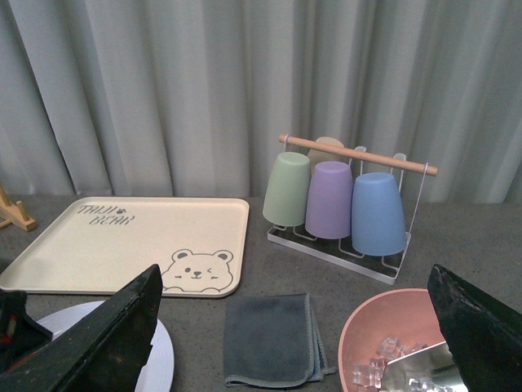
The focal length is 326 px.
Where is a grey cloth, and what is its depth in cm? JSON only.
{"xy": [273, 339], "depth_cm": 41.4}
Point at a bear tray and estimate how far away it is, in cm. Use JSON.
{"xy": [122, 236], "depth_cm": 61.9}
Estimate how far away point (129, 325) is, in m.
0.079
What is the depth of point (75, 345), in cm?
6.7
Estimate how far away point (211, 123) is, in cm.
65.0
